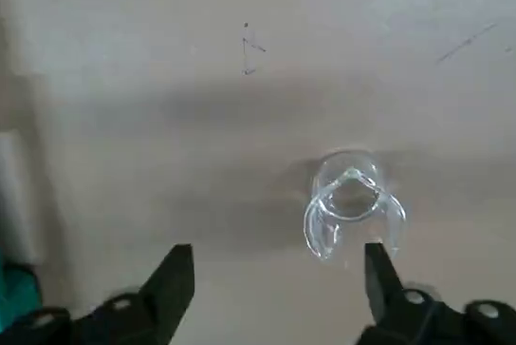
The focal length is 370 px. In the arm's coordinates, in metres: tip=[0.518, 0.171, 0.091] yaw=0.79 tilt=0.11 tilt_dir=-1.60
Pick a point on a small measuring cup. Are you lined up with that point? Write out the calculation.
Small measuring cup: pixel (352, 206)
Going straight down, the gripper lands at: (299, 182)
Gap right in the image ≈ 0.035 m
Gap up in the image ≈ -0.015 m
Image right, in the arm's axes = (cos(yaw), sin(yaw)) = (cos(0.79), sin(0.79)) = (0.704, 0.710)
Image up, in the arm's axes = (-sin(yaw), cos(yaw)) = (-0.710, 0.704)
Move = gap right × image right + gap up × image up = 0.035 × (0.704, 0.710) + (-0.015) × (-0.710, 0.704) = (0.035, 0.014) m
Target = tip + move = (0.518, 0.171) + (0.035, 0.014) = (0.553, 0.185) m
Length of the move = √(0.035² + 0.014²) = 0.038 m
Lined up (within 0.02 m)? 0.038 ≥ 0.02, so no
